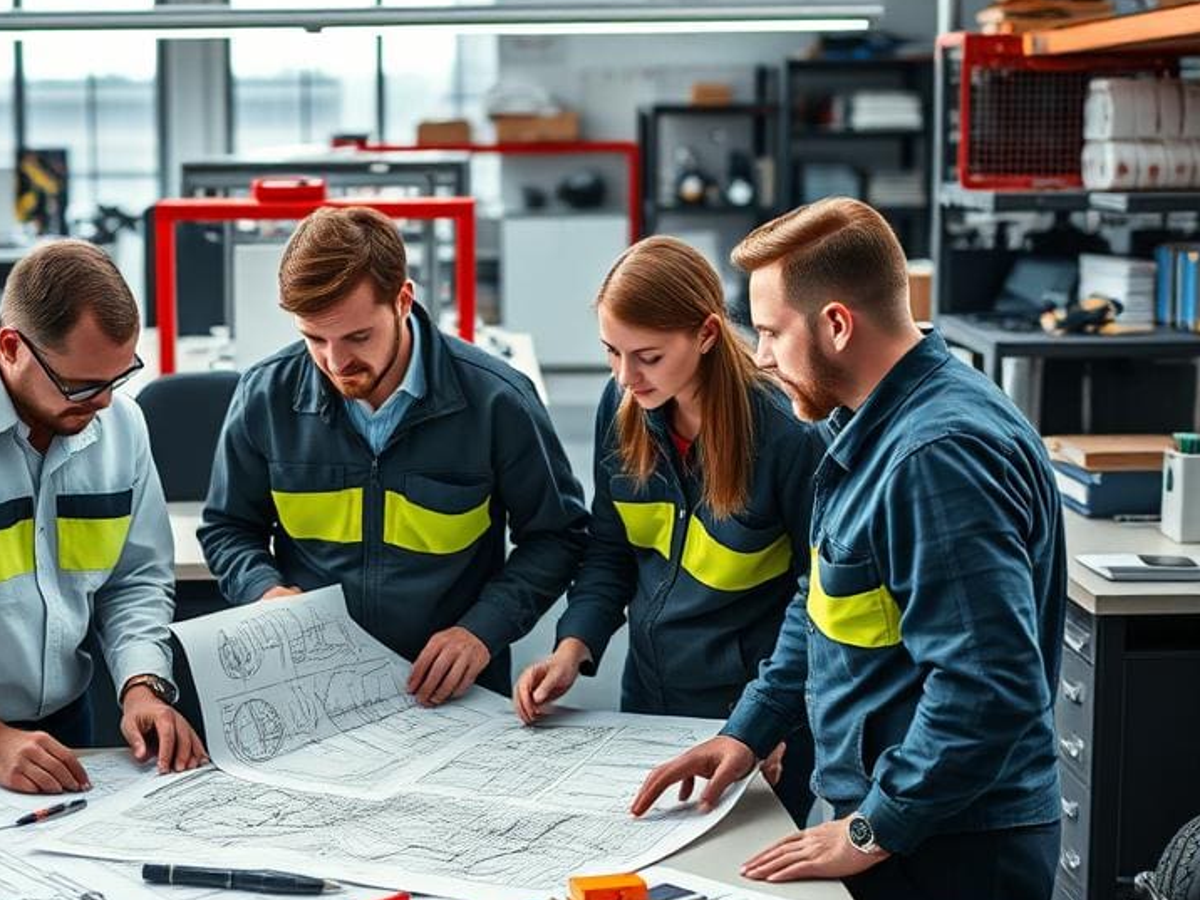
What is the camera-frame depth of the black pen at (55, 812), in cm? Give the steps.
Edges: (14, 823), (87, 801)
Actual span across the view ≈ 8.1 cm
Span in pixels = sqrt((87 - 14)^2 + (823 - 801)^2) = 76 px
Focal length ≈ 1860 px
Distance from the camera = focal length * actual span / span in pixels = 1860 * 8.1 / 76 = 198.2 cm
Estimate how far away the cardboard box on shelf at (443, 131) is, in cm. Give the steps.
Edges: (415, 133), (472, 133)
Actual span across the view ≈ 32.9 cm
Span in pixels = 472 - 415 = 57 px
Distance from the camera = focal length * actual span / span in pixels = 1860 * 32.9 / 57 = 1073.6 cm
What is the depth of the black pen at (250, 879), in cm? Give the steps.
Edges: (140, 872), (337, 887)
Actual span across the view ≈ 18.8 cm
Span in pixels = sqrt((337 - 140)^2 + (887 - 872)^2) = 198 px
Distance from the camera = focal length * actual span / span in pixels = 1860 * 18.8 / 198 = 176.6 cm
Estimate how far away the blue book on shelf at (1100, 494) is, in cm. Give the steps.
Edges: (1057, 487), (1161, 496)
Actual span across the view ≈ 19.3 cm
Span in pixels = sqrt((1161 - 1057)^2 + (496 - 487)^2) = 104 px
Distance from the camera = focal length * actual span / span in pixels = 1860 * 19.3 / 104 = 345.2 cm
